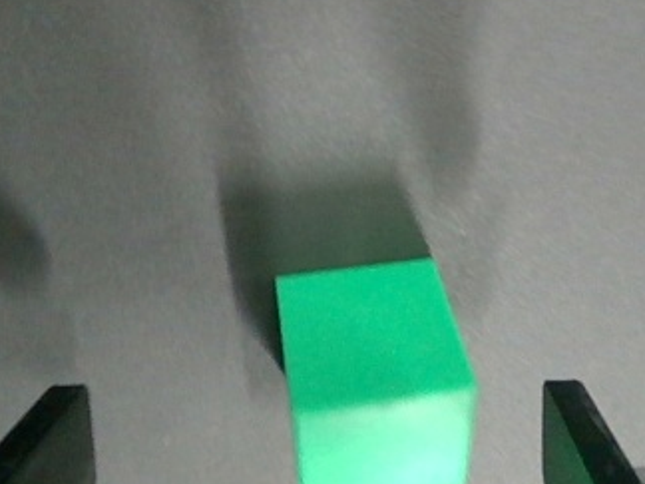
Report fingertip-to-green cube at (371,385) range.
The fingertips are 2.9 cm from the green cube at (371,385).

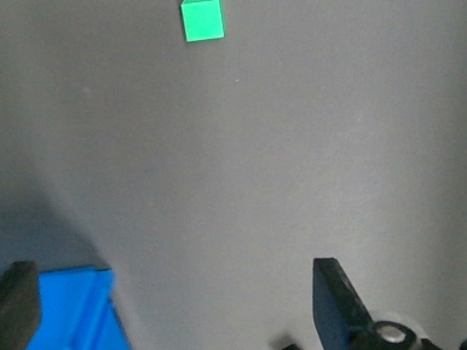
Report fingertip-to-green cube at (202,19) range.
The fingertips are 30.3 cm from the green cube at (202,19).

